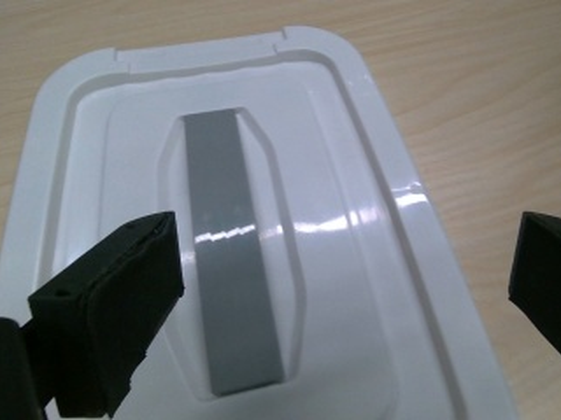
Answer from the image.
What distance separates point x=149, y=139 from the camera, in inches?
Point x=149, y=139 sits about 7.4 in away.
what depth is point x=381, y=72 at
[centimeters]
Its depth is about 21.5 cm.
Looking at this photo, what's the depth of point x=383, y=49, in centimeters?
I'd say 22.4 cm.
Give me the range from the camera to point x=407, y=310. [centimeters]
Somewhere near 14.6 cm.
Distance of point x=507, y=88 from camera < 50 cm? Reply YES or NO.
YES
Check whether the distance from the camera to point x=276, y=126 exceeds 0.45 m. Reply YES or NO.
NO
